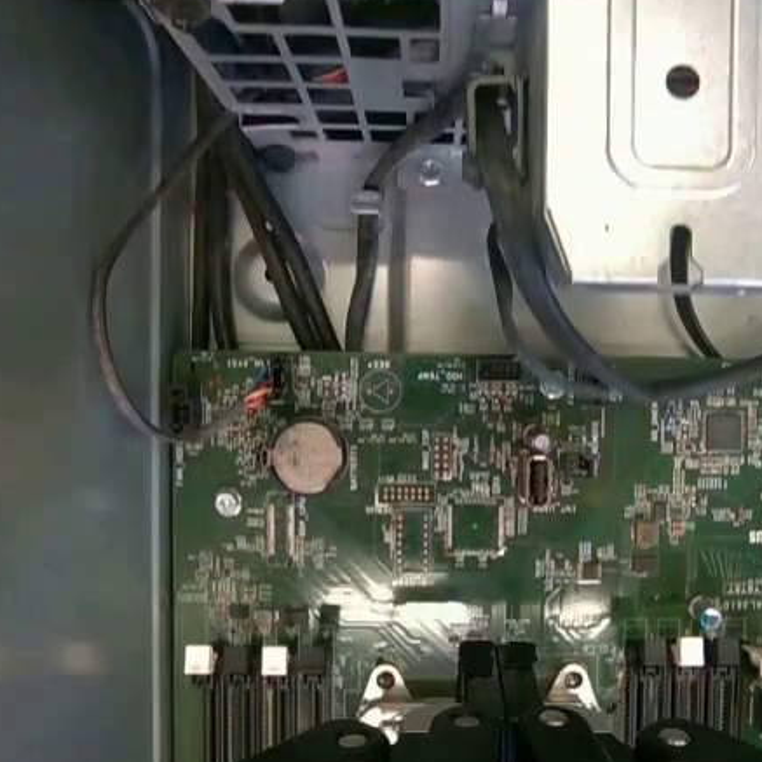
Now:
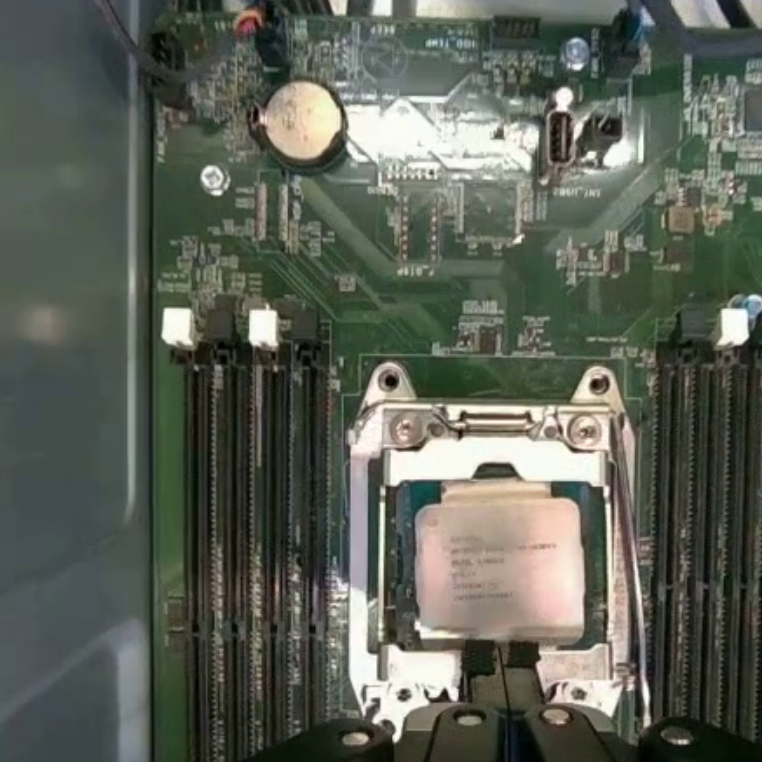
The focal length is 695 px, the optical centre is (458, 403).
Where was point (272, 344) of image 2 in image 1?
[282, 671]
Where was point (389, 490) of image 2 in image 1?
out of view
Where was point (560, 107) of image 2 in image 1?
[538, 454]
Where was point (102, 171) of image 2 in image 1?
[130, 533]
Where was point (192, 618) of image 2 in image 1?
out of view
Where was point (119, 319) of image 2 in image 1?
[145, 644]
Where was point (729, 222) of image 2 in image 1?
[692, 531]
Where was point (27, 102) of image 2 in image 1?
[71, 543]
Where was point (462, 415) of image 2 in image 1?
hidden
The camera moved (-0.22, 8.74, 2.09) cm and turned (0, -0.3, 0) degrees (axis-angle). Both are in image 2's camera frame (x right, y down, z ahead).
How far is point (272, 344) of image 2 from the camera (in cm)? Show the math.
Match in image 1: (282, 671)
Lens distortion: small
Corrected for the turn = (282, 671) rotated by (0, 0.3, 0) degrees = (286, 671)
Parallax in y = 671 - 344 = 327 px
Pixels from centre = 671 - 403 = 268 px
Depth = (focal length × move down - pixels from centre × move ahead) / parallax = (695 × 8.74 - 268 × 2.09) / 327 = (6074.3 - 560.12) / 327 = 5514.18 / 327 = 16.9 cm
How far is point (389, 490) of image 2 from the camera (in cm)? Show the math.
Match in image 1: out of view, so can't triangulate
Depth ≈ 18.2 cm
